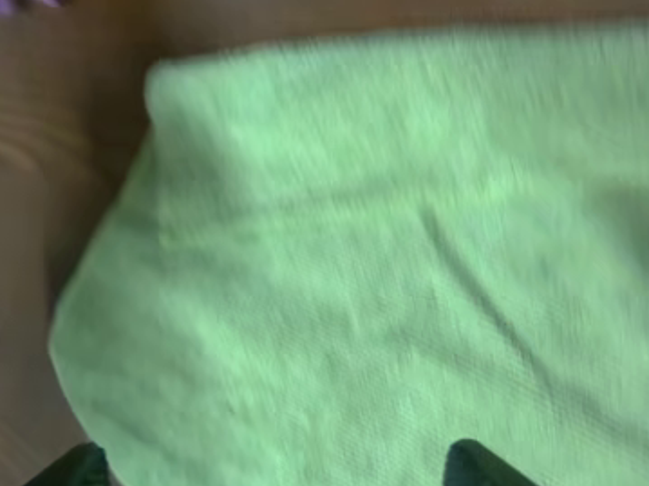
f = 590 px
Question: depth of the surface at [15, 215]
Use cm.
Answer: ~36.4 cm

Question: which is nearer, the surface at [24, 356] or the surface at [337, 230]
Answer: the surface at [337, 230]

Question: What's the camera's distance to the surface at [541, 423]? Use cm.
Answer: ~18.8 cm

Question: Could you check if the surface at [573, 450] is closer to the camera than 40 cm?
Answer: yes

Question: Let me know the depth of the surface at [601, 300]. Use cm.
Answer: ~18.7 cm

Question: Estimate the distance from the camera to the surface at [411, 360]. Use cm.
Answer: ~21.4 cm

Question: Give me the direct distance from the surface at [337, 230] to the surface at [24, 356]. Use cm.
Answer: ~22.0 cm

